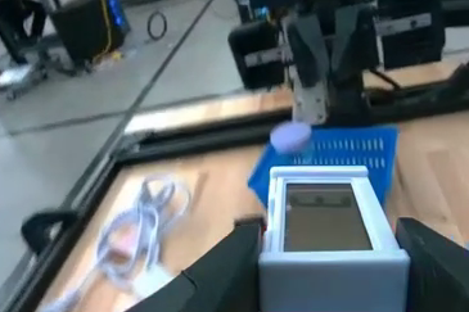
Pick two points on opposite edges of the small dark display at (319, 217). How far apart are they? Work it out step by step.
Real span ≈ 2.1 cm
Opposite edges: (285, 217), (361, 217)
Apparent span = 361 - 285 = 76 px
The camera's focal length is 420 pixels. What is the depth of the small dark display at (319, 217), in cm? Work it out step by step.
Depth = focal length * real span / apparent span = 420 * 2.1 / 76 = 11.6 cm
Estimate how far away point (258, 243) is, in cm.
9.2
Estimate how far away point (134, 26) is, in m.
5.00
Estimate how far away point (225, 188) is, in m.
0.56
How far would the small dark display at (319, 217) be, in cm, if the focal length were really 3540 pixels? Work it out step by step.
Depth = focal length * real span / apparent span = 3540 * 2.1 / 76 = 97.8 cm
